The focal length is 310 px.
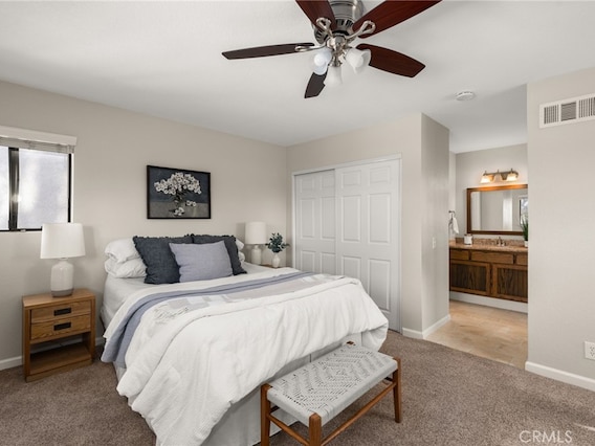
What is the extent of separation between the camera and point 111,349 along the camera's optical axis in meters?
2.11

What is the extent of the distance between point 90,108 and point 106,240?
1.33 metres

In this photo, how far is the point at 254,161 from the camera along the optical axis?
4.53 metres

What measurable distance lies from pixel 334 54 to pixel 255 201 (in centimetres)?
301

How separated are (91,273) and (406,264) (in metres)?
3.33

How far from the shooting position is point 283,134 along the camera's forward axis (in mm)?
4276

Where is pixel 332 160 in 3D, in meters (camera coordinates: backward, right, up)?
(-4.29, 0.48, 0.86)

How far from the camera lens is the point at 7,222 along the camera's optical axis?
8.80ft

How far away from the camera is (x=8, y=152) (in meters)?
2.70

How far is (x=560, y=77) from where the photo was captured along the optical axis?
2.55 meters

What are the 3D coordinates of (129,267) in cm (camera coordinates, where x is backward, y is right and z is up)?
(-294, -161, -43)

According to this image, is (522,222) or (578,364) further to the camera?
(522,222)

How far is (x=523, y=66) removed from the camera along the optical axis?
241 cm

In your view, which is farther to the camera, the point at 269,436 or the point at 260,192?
the point at 260,192

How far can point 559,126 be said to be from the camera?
8.37 feet

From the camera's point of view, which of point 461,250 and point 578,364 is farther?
point 461,250

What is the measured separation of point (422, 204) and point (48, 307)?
3654 millimetres

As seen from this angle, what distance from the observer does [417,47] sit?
2.14 metres

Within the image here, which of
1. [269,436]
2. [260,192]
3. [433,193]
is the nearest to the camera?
[269,436]

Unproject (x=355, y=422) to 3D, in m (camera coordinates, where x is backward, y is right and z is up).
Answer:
(-2.00, 0.37, -1.28)

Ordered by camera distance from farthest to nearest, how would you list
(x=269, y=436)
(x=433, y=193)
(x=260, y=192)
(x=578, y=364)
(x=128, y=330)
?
(x=260, y=192)
(x=433, y=193)
(x=578, y=364)
(x=128, y=330)
(x=269, y=436)

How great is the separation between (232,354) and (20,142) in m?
2.74

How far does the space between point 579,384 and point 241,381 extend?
268 centimetres
